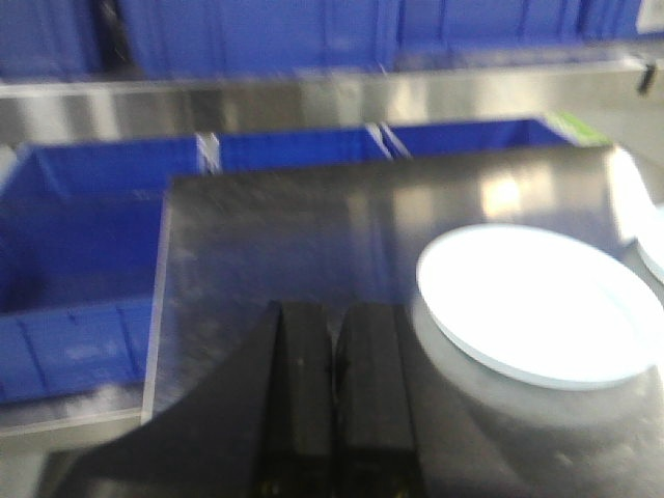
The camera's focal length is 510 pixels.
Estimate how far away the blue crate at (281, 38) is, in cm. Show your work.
Real span ≈ 32.1 cm
Endpoints: (130, 38), (395, 38)
Apparent span = 395 − 130 = 265 px
Distance = focal length × real span ÷ apparent span = 510 × 32.1 ÷ 265 = 61.8 cm
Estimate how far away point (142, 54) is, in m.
0.60
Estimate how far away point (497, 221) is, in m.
0.53
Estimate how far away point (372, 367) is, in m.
0.09
